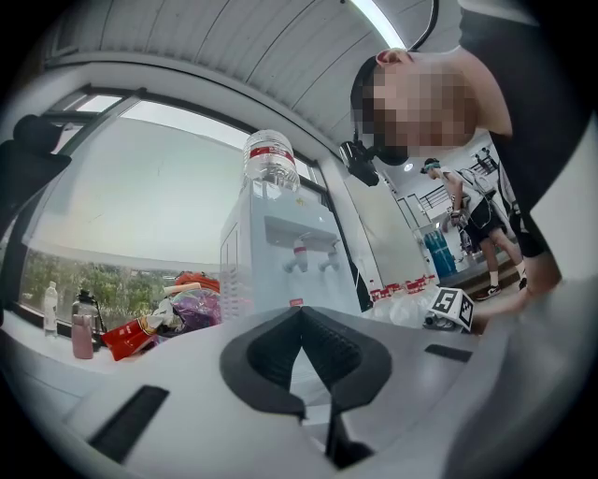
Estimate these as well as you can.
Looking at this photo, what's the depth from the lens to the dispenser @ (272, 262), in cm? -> 26.3 centimeters
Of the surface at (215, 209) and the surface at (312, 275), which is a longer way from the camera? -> the surface at (215, 209)
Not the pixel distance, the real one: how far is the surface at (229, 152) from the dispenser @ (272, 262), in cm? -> 134.7 centimeters
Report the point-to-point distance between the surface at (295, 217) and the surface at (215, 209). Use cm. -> 79.3 centimeters
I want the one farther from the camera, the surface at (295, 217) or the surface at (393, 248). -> the surface at (393, 248)
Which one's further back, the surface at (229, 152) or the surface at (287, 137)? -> the surface at (287, 137)
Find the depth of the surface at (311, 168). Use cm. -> 215.1 centimeters
